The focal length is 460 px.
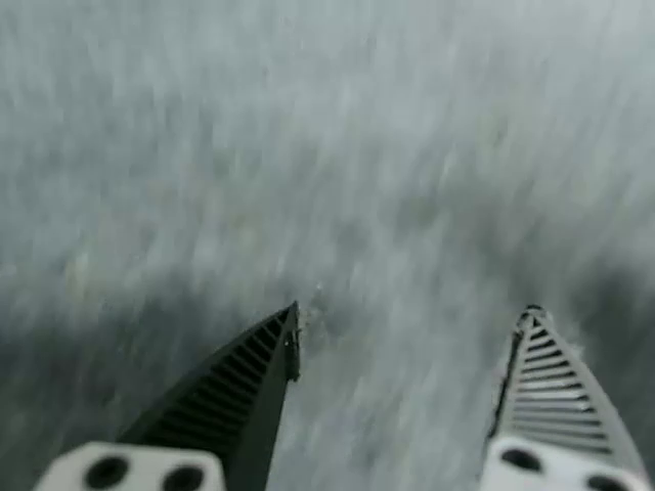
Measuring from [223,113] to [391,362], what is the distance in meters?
0.131

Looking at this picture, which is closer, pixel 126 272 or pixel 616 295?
pixel 126 272

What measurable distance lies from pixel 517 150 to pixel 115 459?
0.213 m

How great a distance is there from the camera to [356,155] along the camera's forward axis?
0.209 m

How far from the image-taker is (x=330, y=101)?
223 millimetres

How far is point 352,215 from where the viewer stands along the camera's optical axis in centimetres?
19.3

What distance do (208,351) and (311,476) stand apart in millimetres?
53

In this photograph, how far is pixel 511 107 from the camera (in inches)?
9.47

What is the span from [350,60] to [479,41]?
8.2 centimetres

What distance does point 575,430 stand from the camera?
3.07 inches

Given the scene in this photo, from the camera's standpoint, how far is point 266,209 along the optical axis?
18.8cm

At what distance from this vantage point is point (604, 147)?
0.775ft

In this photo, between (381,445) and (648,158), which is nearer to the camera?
(381,445)

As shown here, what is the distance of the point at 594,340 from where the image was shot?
0.182 m

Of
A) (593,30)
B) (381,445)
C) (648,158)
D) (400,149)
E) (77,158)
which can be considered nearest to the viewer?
(381,445)

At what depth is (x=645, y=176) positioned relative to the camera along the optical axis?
230 millimetres

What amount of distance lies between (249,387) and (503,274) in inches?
5.04

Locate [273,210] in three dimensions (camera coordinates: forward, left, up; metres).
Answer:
(0.188, 0.022, 0.014)

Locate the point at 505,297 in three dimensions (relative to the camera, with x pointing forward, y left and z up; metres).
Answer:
(0.185, -0.071, -0.021)

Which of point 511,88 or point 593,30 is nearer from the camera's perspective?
point 511,88

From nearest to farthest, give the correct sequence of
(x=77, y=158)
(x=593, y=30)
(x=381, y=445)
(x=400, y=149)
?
(x=381, y=445) < (x=77, y=158) < (x=400, y=149) < (x=593, y=30)

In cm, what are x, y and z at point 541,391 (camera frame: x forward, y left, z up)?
(8.8, -4.1, -2.8)

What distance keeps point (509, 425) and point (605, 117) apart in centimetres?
22.8
